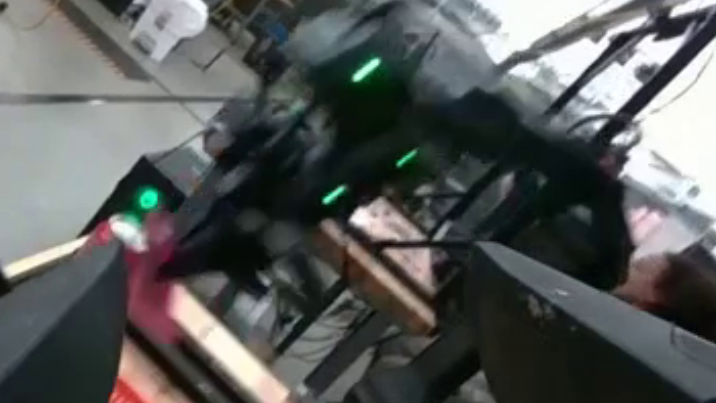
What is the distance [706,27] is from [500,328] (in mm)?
1757

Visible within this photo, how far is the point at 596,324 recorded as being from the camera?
0.266 ft

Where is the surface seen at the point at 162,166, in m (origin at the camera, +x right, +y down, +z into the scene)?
(-0.677, -0.119, 2.219)

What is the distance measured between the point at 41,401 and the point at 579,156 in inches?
21.61

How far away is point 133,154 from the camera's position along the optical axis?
357.9 centimetres

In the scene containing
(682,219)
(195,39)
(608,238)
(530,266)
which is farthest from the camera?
(195,39)

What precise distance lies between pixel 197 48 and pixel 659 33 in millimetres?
4215

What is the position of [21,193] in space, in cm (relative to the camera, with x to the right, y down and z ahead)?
(-131.6, -2.7, 242.3)

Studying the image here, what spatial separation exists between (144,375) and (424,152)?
1.321ft

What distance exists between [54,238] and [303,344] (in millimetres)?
1193

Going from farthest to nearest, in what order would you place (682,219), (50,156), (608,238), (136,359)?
(682,219) > (50,156) > (136,359) > (608,238)

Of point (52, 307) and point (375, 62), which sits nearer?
point (52, 307)

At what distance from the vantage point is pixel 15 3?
3.973 metres

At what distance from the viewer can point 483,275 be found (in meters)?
0.105

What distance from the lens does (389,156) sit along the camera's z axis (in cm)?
46.7

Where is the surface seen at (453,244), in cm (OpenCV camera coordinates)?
(25.7, 11.9, 195.6)

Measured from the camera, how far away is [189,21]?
5230 millimetres

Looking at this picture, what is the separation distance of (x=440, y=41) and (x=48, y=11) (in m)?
4.616

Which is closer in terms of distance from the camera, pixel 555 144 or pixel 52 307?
pixel 52 307

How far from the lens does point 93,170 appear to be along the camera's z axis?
9.912 ft

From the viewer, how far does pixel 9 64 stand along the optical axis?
127.33 inches

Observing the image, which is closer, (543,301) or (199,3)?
(543,301)

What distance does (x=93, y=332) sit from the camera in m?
0.083
